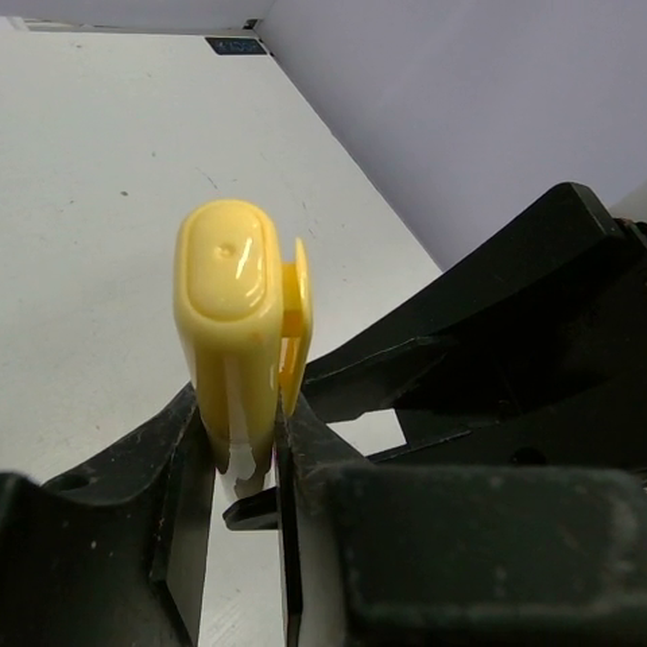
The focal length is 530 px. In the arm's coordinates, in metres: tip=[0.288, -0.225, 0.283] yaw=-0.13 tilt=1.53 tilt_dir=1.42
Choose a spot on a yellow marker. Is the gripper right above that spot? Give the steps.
Yellow marker: pixel (241, 299)
Where the gripper would land: (45, 568)
Gap right in the image ≈ -0.035 m (measured in the arm's xy plane; from this camera angle, the point appears right of the landing spot)
Gap up in the image ≈ -0.027 m (measured in the arm's xy plane; from this camera angle, the point appears above the landing spot)
Image right, in the arm's axes = (cos(yaw), sin(yaw)) = (cos(-0.13), sin(-0.13)) = (0.992, -0.130)
Image up, in the arm's axes = (-sin(yaw), cos(yaw)) = (0.130, 0.992)
Move = gap right * image right + gap up * image up = -0.035 * (0.992, -0.130) + (-0.027) * (0.130, 0.992) = (-0.038, -0.022) m
Goal = tip + move = (0.288, -0.225) + (-0.038, -0.022) = (0.250, -0.247) m
Length of the move = sqrt((-0.038)^2 + (-0.022)^2) = 0.044 m
Lined up (within 0.02 m)? 0.044 >= 0.02, so no
